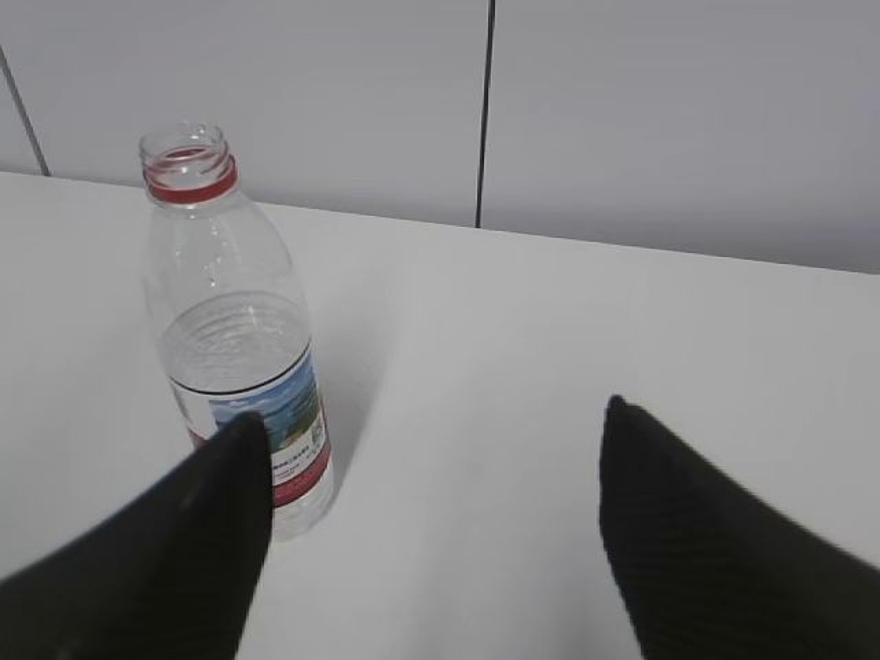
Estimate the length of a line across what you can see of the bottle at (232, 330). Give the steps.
Physical size ≈ 6.0 cm
Edges: (158, 354), (305, 308)
Apparent size = √((305 - 158)² + (354 - 308)²) = 154 px
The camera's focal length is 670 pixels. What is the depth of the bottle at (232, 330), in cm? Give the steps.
Depth = focal length × physical size / apparent size = 670 × 6.0 / 154 = 26.1 cm
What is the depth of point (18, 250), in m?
0.550
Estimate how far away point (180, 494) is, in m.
0.087
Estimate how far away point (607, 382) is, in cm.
44.7
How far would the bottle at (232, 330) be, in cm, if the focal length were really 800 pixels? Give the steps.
Depth = focal length × physical size / apparent size = 800 × 6.0 / 154 = 31.2 cm
